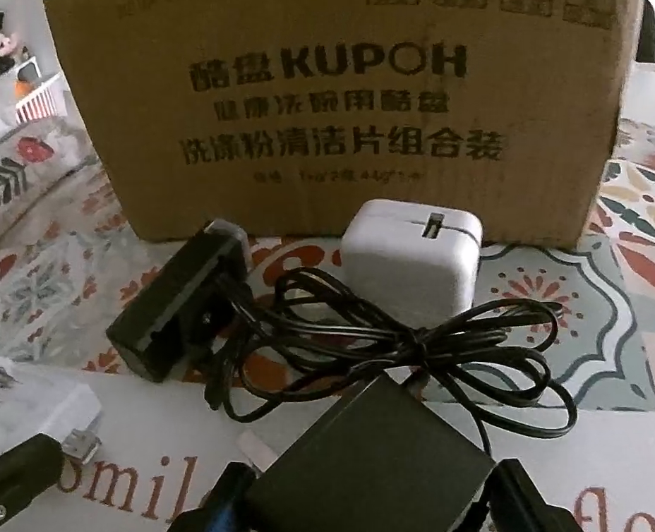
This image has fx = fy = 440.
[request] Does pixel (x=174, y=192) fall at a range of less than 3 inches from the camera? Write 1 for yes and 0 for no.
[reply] 0
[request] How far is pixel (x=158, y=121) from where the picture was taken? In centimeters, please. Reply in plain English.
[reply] The distance from the camera to pixel (x=158, y=121) is 17.2 centimeters.
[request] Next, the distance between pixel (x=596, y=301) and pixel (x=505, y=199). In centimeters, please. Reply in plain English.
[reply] The straight-line distance between pixel (x=596, y=301) and pixel (x=505, y=199) is 5.8 centimeters.
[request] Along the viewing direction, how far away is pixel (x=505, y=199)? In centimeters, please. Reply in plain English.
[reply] In camera coordinates, pixel (x=505, y=199) has a depth of 16.9 centimeters.
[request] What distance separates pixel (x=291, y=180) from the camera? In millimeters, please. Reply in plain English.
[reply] The camera sees pixel (x=291, y=180) at a depth of 186 millimeters.
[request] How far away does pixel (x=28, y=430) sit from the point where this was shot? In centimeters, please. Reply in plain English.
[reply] The camera is separated from pixel (x=28, y=430) by 12.6 centimeters.
